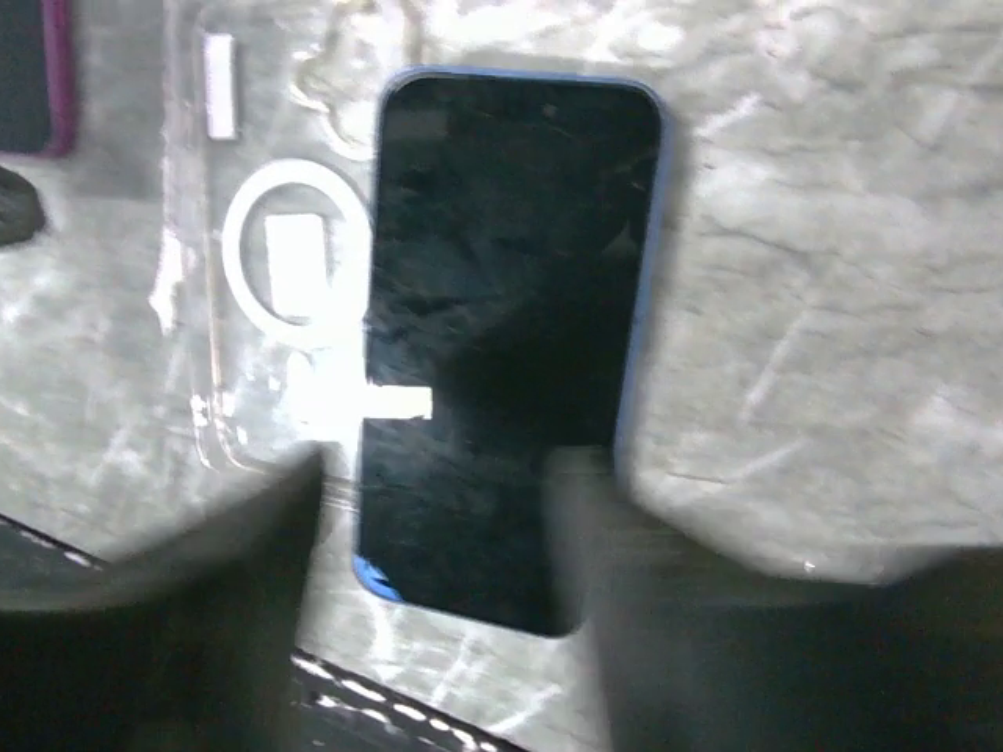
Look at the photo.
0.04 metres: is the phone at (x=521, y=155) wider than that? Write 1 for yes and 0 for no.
1

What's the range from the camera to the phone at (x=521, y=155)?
~0.171 metres

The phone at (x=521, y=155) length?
~0.152 metres

